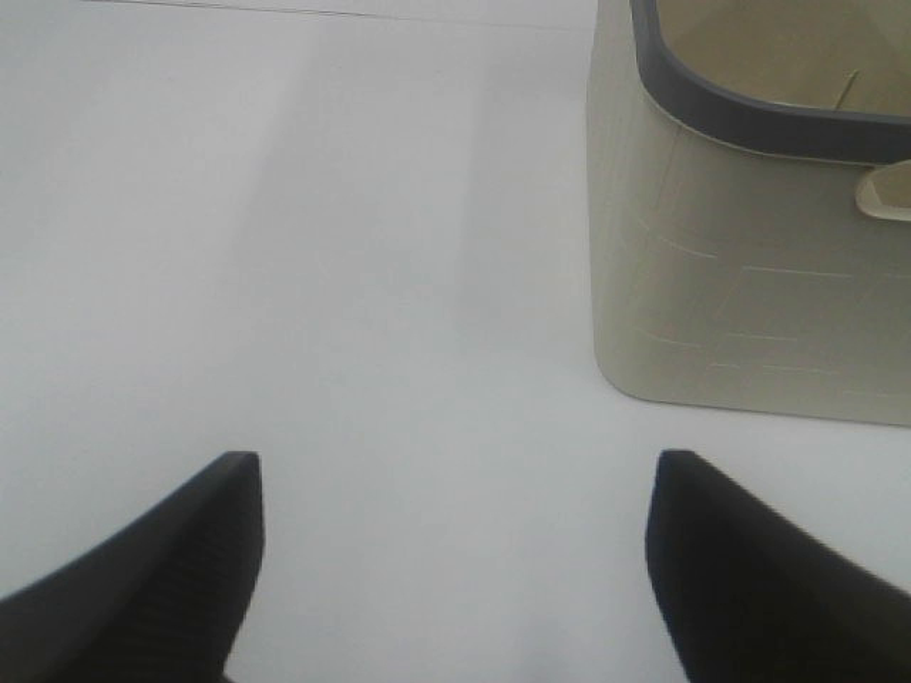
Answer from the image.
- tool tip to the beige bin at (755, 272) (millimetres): 232
